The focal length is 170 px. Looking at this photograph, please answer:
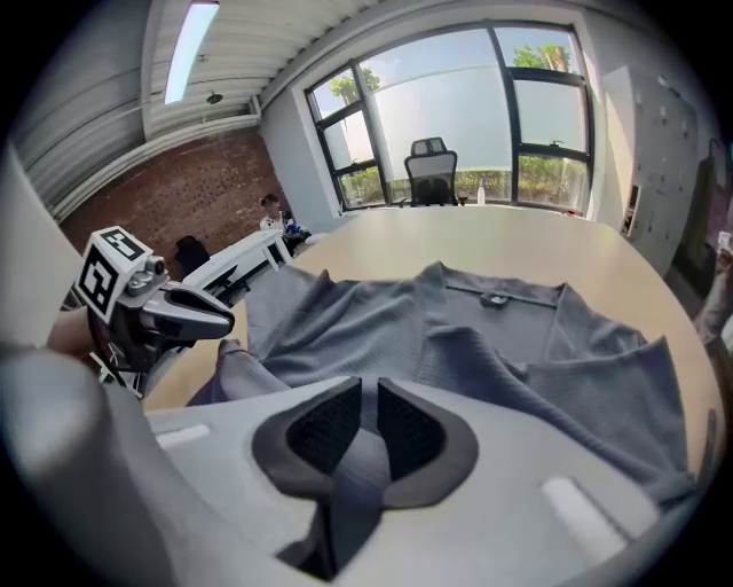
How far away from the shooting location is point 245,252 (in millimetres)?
1006

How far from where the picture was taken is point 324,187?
2.536 metres

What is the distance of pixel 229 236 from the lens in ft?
7.843

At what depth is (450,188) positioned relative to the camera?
1426 mm

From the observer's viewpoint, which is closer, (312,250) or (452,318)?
(452,318)

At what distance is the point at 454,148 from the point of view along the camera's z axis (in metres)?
1.567

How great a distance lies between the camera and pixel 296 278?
15.46 inches

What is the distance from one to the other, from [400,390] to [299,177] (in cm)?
348.4

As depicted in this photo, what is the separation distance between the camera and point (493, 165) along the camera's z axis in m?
1.453

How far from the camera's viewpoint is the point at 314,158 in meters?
2.235

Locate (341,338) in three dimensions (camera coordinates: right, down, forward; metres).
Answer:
(-0.032, 0.057, 0.214)

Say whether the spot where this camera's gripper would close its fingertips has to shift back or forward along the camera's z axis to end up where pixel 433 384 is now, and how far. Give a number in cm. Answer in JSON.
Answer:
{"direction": "forward", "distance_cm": 3.2}

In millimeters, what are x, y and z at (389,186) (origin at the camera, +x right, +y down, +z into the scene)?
(340, -1598, 2305)

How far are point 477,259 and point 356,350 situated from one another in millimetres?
262

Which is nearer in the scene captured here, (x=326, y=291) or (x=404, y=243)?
(x=326, y=291)

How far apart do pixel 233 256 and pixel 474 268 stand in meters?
1.293

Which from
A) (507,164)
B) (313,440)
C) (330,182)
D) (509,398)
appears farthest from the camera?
(330,182)

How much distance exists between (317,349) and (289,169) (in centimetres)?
355.6

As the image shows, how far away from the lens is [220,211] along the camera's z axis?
85.02 inches

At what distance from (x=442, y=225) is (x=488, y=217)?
152mm

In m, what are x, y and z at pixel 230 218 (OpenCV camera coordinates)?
(-2.301, -1.278, 2.331)

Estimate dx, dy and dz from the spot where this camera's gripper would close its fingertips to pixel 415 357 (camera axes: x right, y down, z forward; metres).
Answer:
(0.057, 0.012, 0.062)

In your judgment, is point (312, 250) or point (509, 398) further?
point (312, 250)

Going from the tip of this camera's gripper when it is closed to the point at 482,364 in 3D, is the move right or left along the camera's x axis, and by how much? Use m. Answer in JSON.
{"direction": "right", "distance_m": 0.106}

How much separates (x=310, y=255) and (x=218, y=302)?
0.332 m

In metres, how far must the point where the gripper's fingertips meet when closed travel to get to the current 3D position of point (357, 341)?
0.098

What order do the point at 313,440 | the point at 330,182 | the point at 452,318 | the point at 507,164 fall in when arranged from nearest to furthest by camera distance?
the point at 313,440 < the point at 452,318 < the point at 507,164 < the point at 330,182
